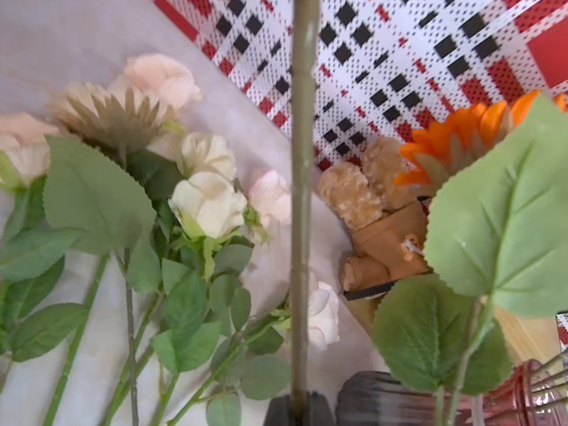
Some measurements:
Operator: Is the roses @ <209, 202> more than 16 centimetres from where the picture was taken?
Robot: Yes
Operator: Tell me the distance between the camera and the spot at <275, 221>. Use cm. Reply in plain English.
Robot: From where the picture was taken, the spot at <275, 221> is about 38.4 centimetres away.
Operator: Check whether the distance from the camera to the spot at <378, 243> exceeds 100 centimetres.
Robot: No
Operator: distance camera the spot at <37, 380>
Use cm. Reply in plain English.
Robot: The camera's distance to the spot at <37, 380> comes out to 22.8 centimetres.
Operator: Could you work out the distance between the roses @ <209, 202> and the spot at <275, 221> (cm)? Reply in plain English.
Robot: Taking depth into account, the roses @ <209, 202> and the spot at <275, 221> are 10.7 centimetres apart.
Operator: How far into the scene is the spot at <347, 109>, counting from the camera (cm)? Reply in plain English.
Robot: The estimated depth of the spot at <347, 109> from the camera is 50.0 centimetres.
